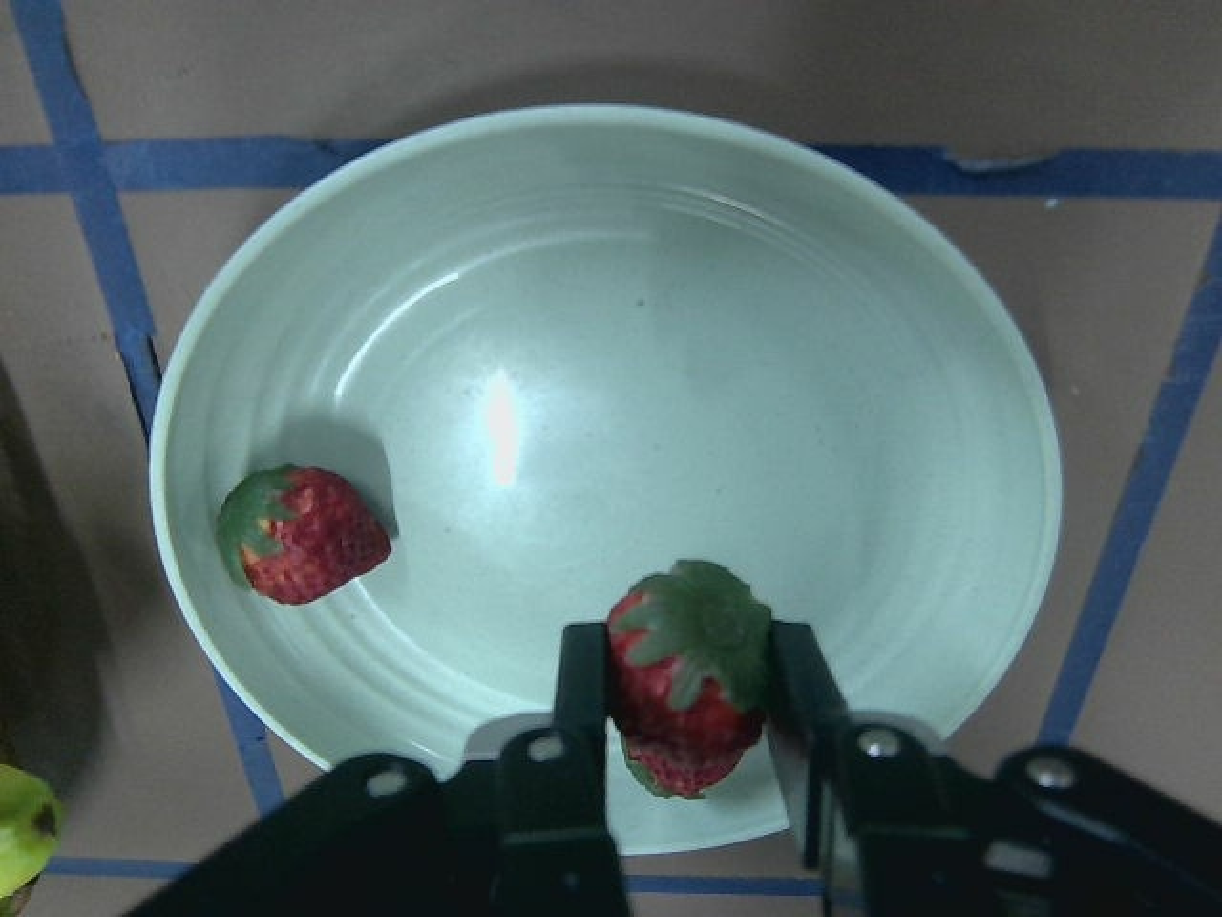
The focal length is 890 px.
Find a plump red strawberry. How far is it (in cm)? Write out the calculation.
Pixel: (298, 533)
Opposite edges: (229, 566), (358, 496)
Size in pixels = √((358 - 229)² + (566 - 496)²) = 147 px
True size ≈ 3.1 cm
Distance = focal length × true size / size in pixels = 890 × 3.1 / 147 = 18.8 cm
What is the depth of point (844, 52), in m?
0.167
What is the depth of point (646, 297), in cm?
18.7
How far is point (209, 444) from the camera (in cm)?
19.1
